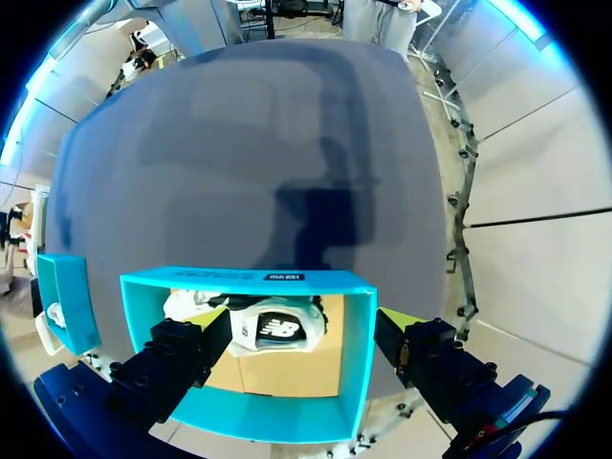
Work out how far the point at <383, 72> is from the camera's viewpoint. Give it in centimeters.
38.5 cm.

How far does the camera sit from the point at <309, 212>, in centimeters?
36.3 cm.

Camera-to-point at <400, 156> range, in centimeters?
37.3 cm.

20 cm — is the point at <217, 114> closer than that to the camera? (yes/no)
No.

